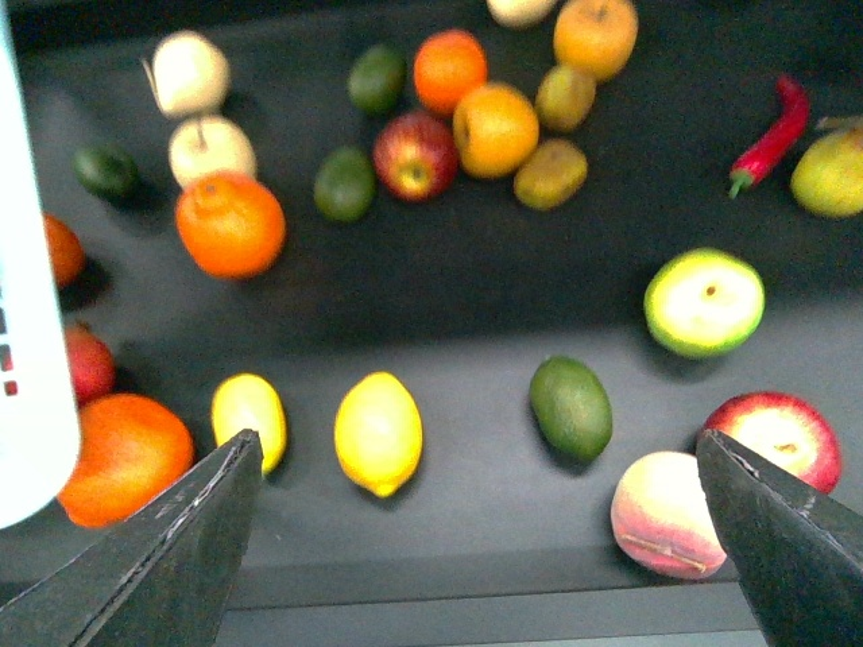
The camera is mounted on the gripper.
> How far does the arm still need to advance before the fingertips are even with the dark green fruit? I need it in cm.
Close to 23.9 cm.
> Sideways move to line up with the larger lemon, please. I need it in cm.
About 4.7 cm to the left.
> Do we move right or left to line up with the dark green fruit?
My answer: right.
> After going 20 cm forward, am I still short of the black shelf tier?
Yes.
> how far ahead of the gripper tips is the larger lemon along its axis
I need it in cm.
About 22.2 cm.
